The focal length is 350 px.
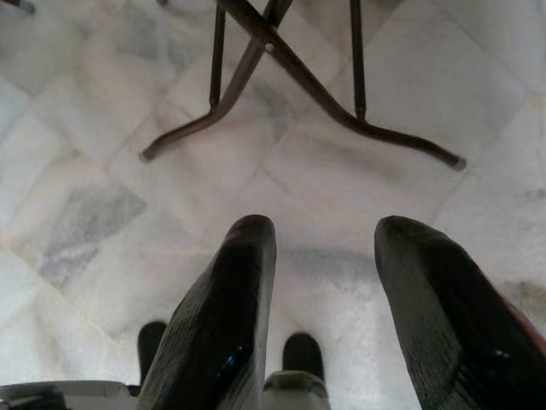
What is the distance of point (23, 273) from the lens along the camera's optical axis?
734 millimetres

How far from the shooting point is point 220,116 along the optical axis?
574 mm

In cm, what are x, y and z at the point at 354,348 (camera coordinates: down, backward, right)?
(25.6, -61.6, 14.7)

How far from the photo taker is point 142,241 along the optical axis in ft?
2.346

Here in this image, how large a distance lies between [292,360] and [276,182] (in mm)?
336

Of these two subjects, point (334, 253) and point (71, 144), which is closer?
point (334, 253)

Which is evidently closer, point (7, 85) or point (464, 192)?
point (464, 192)

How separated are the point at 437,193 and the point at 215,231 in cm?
44.4

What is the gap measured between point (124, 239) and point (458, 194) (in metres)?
0.677

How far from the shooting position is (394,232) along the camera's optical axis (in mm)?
89

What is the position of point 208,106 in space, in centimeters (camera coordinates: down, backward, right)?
(-22.3, -77.5, -14.6)

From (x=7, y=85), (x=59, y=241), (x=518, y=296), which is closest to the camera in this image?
(x=518, y=296)

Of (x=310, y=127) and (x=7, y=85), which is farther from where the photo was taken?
(x=7, y=85)

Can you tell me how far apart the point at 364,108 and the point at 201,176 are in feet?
1.177

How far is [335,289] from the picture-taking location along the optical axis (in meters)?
0.644

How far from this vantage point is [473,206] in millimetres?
653

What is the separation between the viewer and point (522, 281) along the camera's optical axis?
0.615m

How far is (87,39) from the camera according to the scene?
87.9 cm

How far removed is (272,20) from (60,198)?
650 millimetres

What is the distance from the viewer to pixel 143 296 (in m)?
0.686

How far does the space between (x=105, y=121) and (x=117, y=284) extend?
38.4 centimetres

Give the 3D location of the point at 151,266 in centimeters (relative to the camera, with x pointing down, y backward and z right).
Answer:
(12.5, -69.9, -24.6)

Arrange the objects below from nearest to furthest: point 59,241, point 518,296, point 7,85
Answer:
point 518,296
point 59,241
point 7,85
